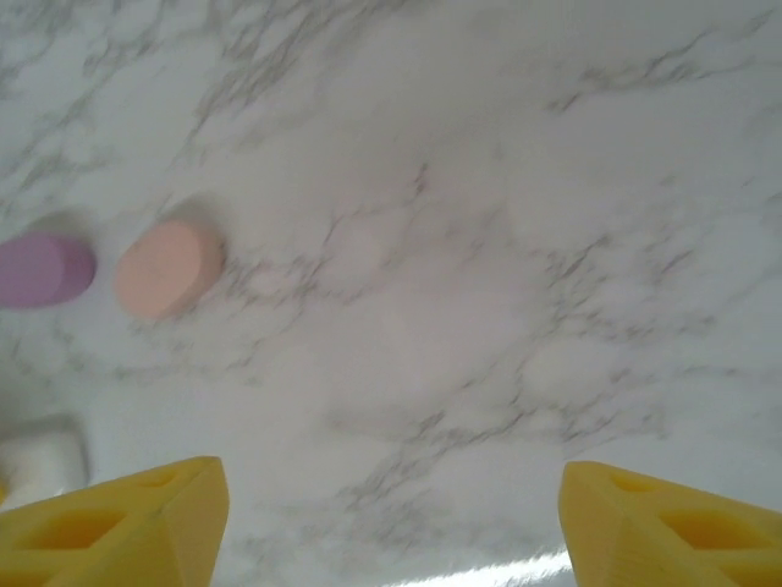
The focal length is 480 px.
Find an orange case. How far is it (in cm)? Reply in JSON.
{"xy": [169, 267], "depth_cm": 24.6}
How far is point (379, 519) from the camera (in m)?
0.243
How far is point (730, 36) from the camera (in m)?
0.209
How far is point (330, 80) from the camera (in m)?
0.254
